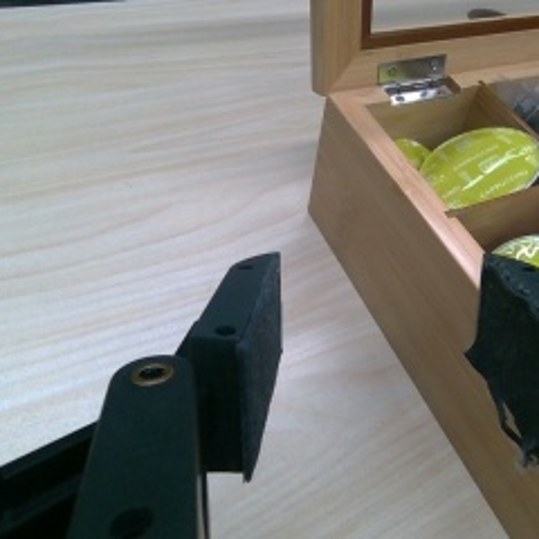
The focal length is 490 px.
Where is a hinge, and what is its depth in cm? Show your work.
Location: (414, 79)
Edges: (413, 58), (420, 100)
Apparent span = √((420 − 413)² + (100 − 58)²) = 43 px
Real span ≈ 2.0 cm
Distance = focal length × real span / apparent span = 490 × 2.0 / 43 = 22.8 cm
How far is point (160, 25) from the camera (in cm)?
36.1
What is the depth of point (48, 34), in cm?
33.3
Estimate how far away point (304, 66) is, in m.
0.36
